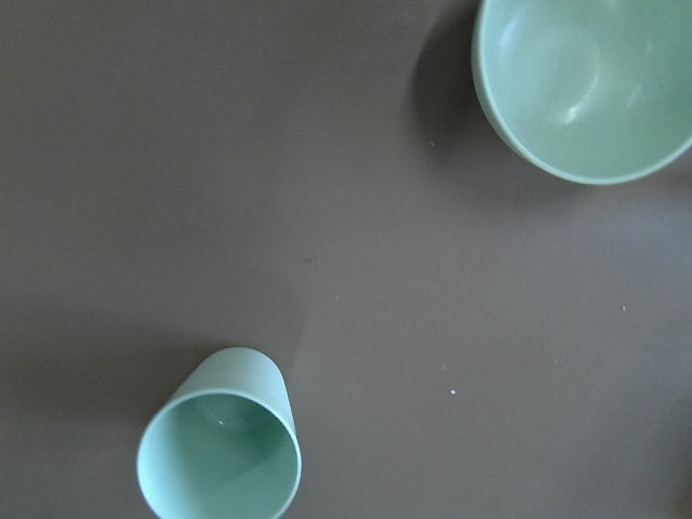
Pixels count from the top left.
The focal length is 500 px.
Question: Given the surface at (229, 187) and the surface at (604, 456), return the one farther from the camera. Use a full sentence.
Answer: Of the pair the surface at (229, 187) and the surface at (604, 456), the one farther out is the surface at (604, 456).

Question: Who is nearer to the camera, the surface at (284, 374) or the surface at (132, 20)? Use a full sentence.
Answer: Looking at the surface at (284, 374) and the surface at (132, 20), what sits nearer the lens is the surface at (132, 20).

Question: Is the separation between the surface at (584, 31) and the camera under 7 in? (yes/no)
Answer: no

Question: does the surface at (57, 335) exceed 25 in in distance from the camera
(yes/no)
Answer: no

Question: What's the depth of the surface at (583, 67) in this frame? (in inches) Use a full sentence.
Answer: The surface at (583, 67) appears at a camera distance of 11.4 in.

